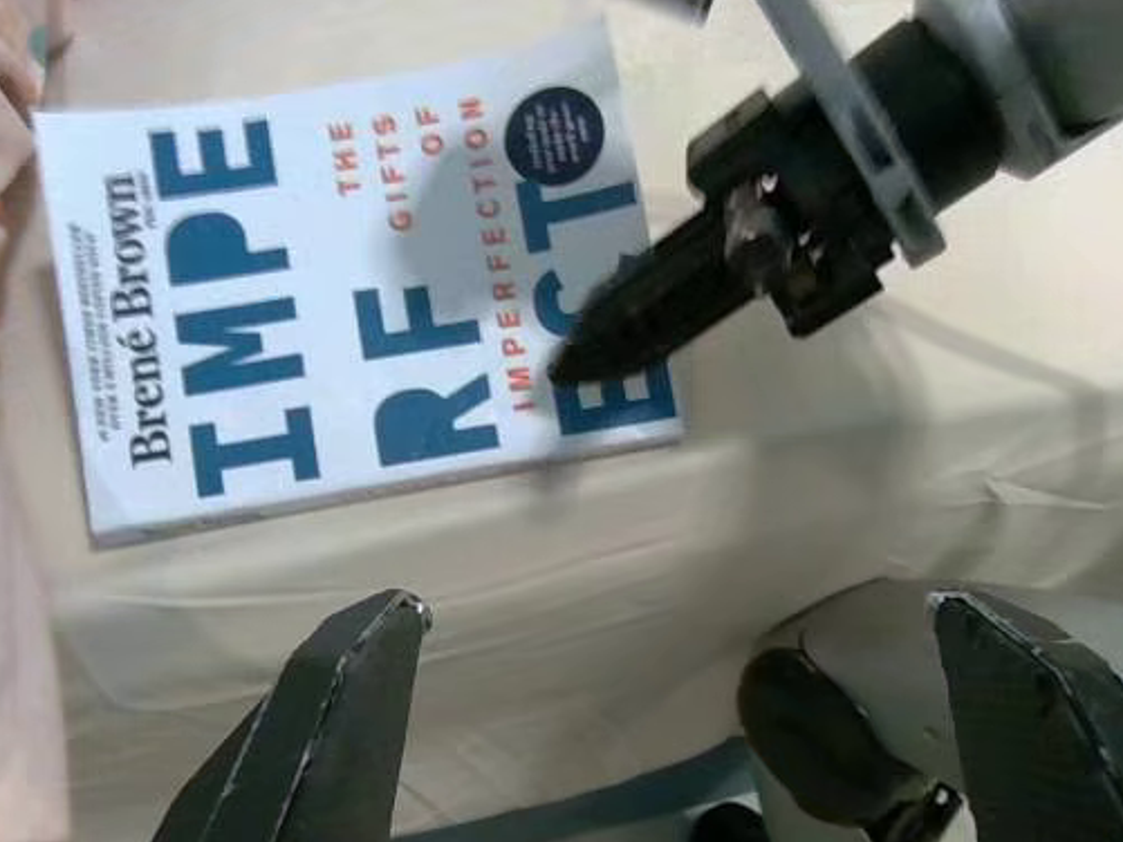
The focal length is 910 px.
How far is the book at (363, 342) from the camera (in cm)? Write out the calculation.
Actual size ~ 15.1 cm
Edges: (323, 88), (387, 488)
Apparent size = sqrt((387 - 323)**2 + (488 - 88)**2) = 405 px
Distance = focal length * actual size / apparent size = 910 * 15.1 / 405 = 33.9 cm
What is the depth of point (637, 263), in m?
0.28
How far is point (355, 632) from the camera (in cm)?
9.3
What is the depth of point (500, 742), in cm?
39.8
